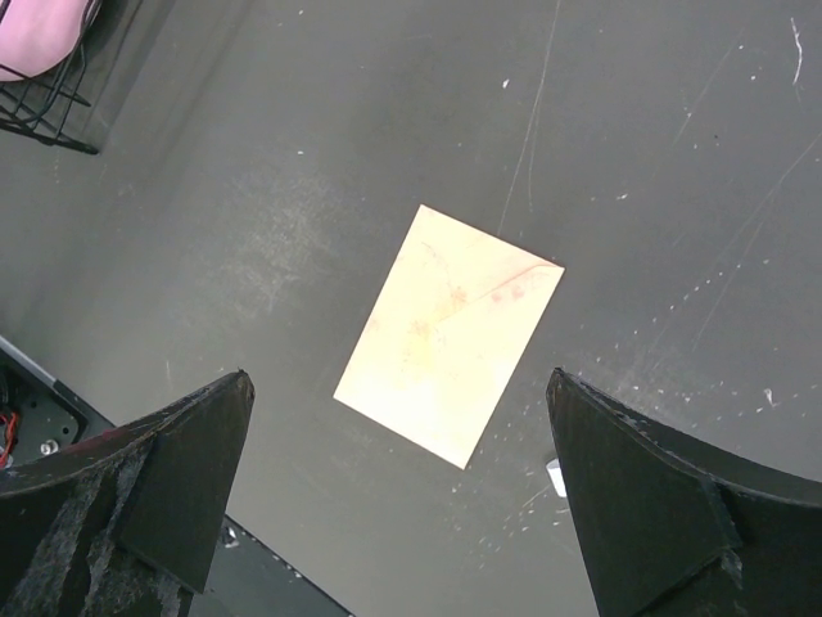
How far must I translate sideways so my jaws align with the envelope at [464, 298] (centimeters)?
4.3 centimeters right
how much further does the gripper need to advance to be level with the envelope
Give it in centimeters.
16.2 centimeters
